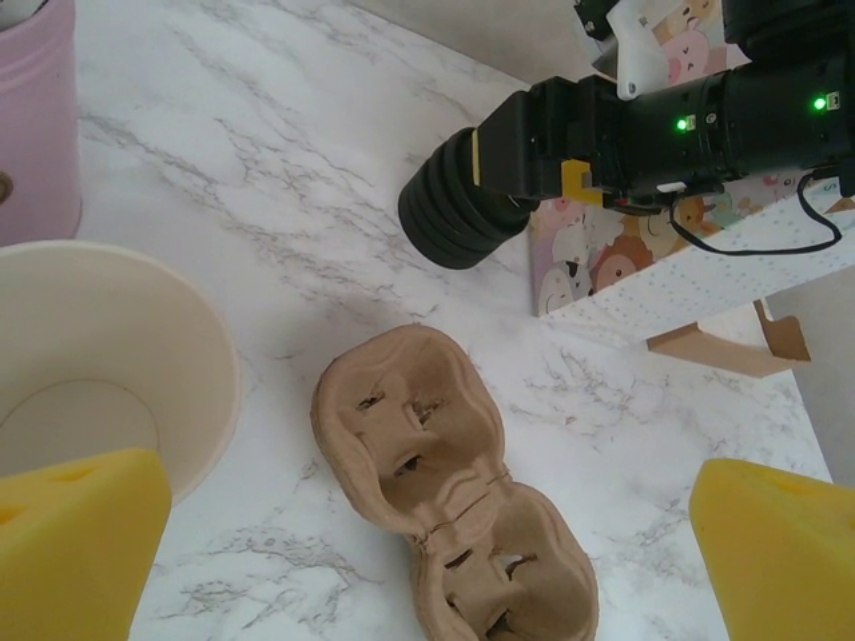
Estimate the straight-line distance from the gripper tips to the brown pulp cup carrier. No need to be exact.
24 centimeters
